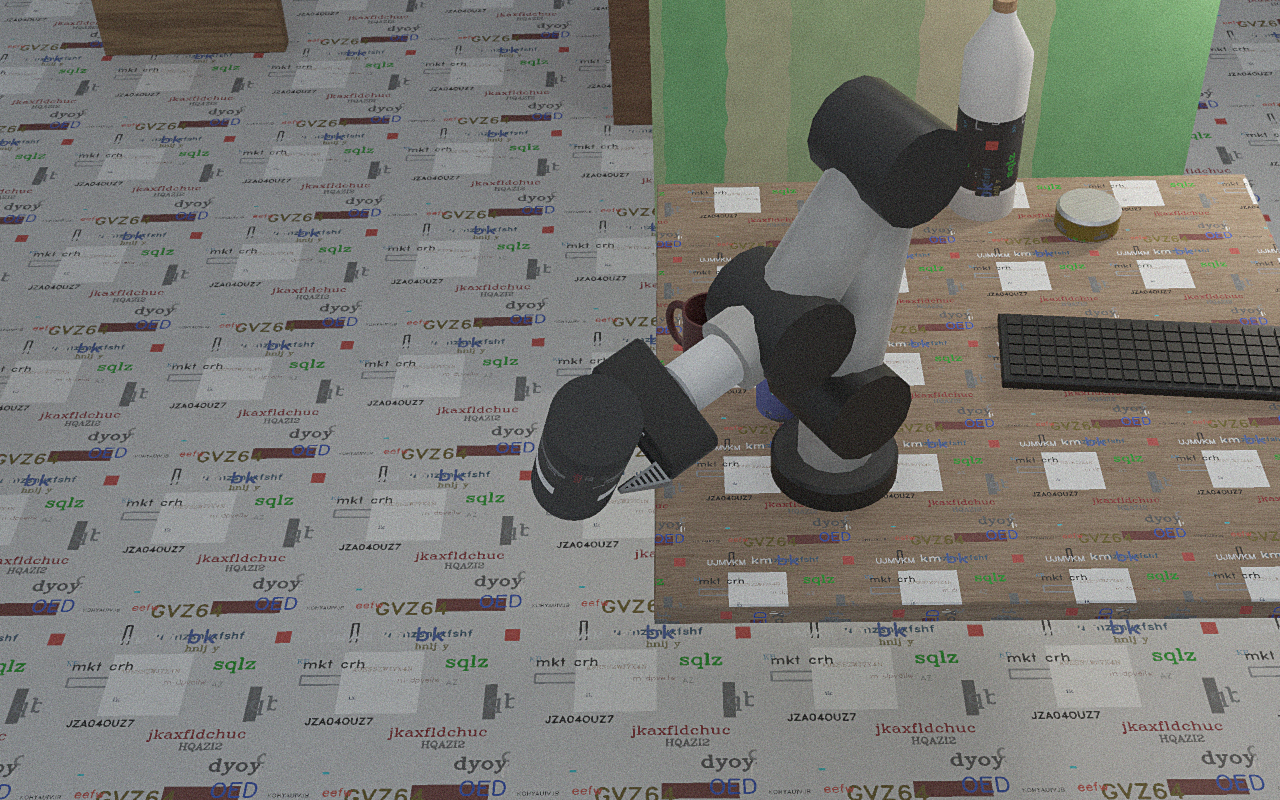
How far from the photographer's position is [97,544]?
283.0 cm

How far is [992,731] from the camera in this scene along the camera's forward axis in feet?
8.19

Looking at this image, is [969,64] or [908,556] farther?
[969,64]

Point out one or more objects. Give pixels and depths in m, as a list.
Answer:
- bottle (585, 446): 1.581 m

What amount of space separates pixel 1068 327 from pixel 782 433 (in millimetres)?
420

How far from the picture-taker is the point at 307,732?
252.9cm

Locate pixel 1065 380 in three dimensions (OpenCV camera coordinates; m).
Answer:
(0.506, -0.023, 2.064)

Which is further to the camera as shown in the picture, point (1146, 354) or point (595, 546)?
point (595, 546)

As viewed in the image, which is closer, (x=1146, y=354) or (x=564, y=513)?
(x=564, y=513)

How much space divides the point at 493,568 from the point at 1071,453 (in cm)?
108.4

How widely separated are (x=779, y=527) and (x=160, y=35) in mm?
2608

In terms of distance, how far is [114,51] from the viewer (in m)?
4.01

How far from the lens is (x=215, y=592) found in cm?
274.3

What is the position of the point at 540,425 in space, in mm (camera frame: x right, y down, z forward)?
(-173, 44, 3018)

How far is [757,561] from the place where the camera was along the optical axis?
1.88 metres

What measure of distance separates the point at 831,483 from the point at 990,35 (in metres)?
0.65

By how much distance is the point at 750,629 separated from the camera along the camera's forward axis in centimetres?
265.4

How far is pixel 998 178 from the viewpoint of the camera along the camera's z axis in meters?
2.29
